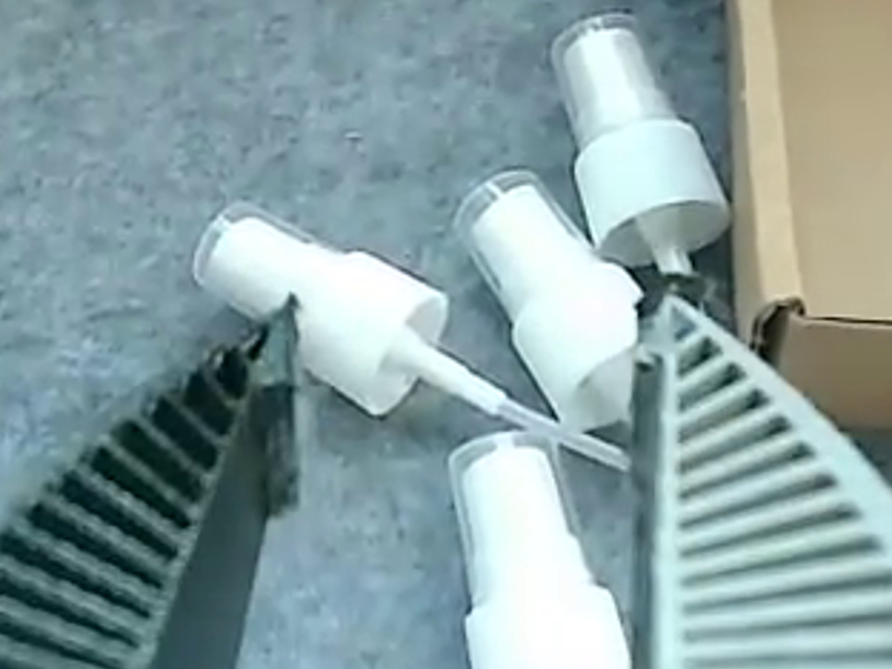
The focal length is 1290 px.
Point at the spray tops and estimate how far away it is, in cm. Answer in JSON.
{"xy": [550, 301], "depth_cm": 19.9}
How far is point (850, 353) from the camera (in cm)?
17.7
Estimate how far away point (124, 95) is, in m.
0.267
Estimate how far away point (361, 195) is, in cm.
24.3
